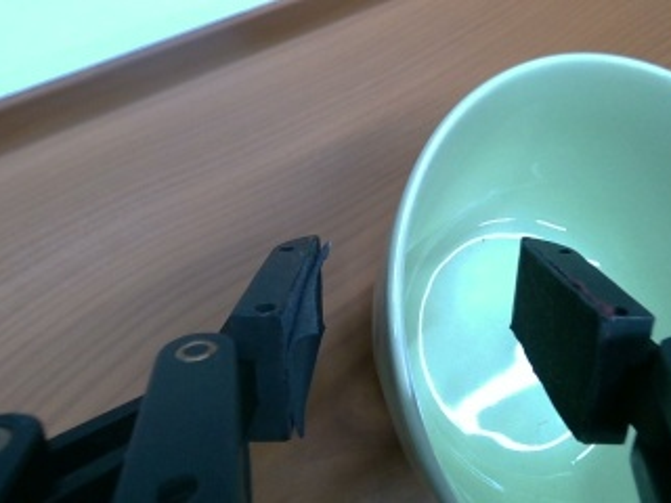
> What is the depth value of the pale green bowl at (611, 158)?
0.127 m
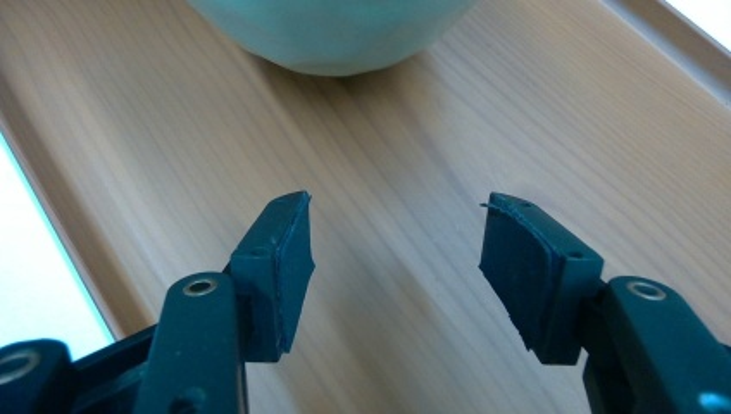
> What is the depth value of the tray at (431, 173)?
0.150 m
